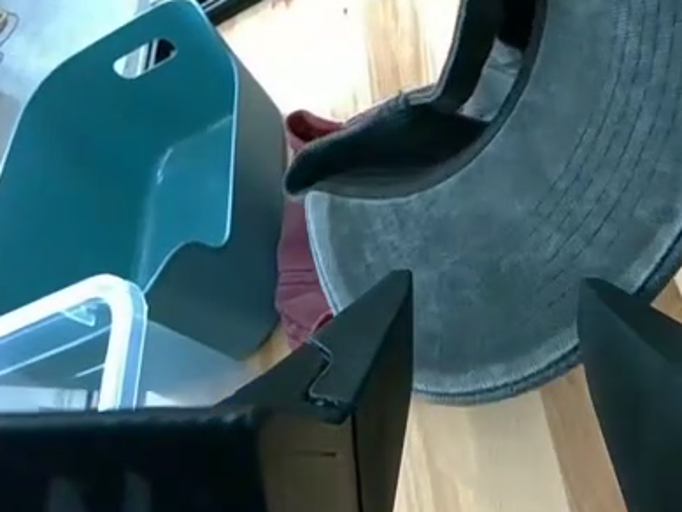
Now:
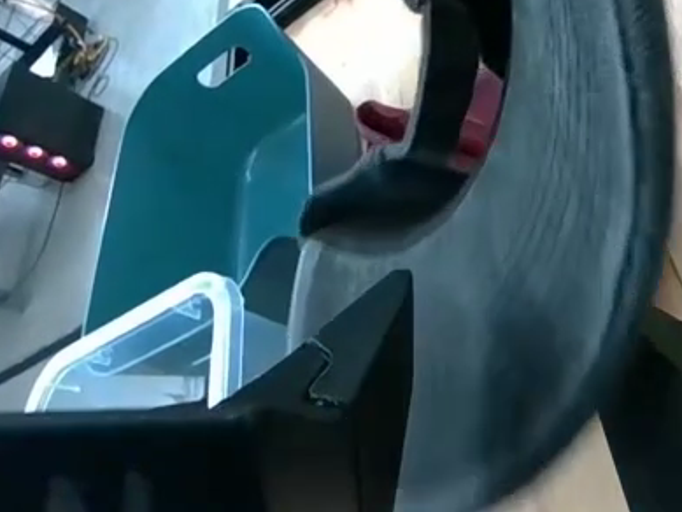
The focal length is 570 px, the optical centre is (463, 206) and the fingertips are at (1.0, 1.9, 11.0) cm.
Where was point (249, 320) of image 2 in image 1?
[152, 329]
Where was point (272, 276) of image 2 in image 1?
[180, 283]
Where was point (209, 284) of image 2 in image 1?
[109, 288]
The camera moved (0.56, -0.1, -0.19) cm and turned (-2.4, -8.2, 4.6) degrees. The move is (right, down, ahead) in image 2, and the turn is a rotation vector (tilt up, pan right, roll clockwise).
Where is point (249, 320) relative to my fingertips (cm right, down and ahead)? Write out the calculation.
Match in image 1: (152, 329)
Lens distortion: small, but the parallax is too slight for a reliable depth
Depth by eye ≈ 28.5 cm
Right of the camera = (x - centre x) * depth / focal length = (249 - 463) * 28.5 / 570 = -10.7 cm
Down from the camera = (y - centre y) * depth / focal length = (320 - 206) * 28.5 / 570 = 5.7 cm
Offset = (right, down, depth) - fingertips = (-10.7, 5.7, 28.5) - (1.0, 1.9, 11.0) = (-11.7, 3.8, 17.5) cm
Between the fingers? no
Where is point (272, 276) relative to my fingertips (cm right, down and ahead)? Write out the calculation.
Match in image 1: (180, 283)
Lens distortion: small, but the parallax is too slight for a reliable depth
Depth by eye ≈ 33.2 cm
Right of the camera = (x - centre x) * depth / focal length = (272 - 463) * 33.2 / 570 = -11.1 cm
Down from the camera = (y - centre y) * depth / focal length = (276 - 206) * 33.2 / 570 = 4.1 cm
Offset = (right, down, depth) - fingertips = (-11.1, 4.1, 33.2) - (1.0, 1.9, 11.0) = (-12.1, 2.2, 22.2) cm
Between the fingers? no
